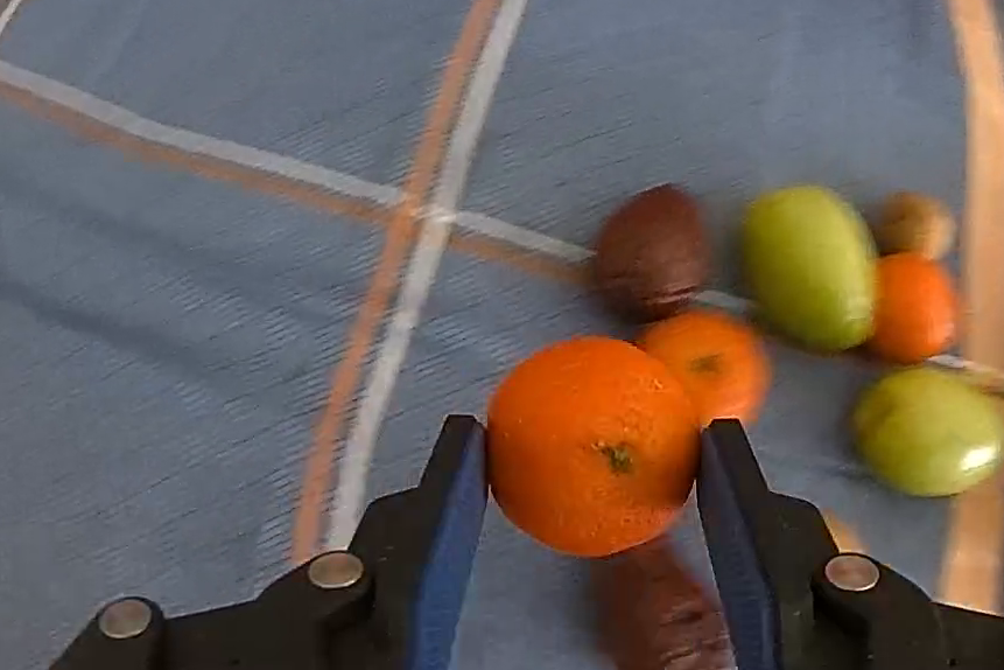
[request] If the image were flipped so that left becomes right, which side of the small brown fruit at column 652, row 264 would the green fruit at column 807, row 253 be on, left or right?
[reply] left
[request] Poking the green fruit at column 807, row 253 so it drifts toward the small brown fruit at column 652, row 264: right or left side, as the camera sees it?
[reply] right
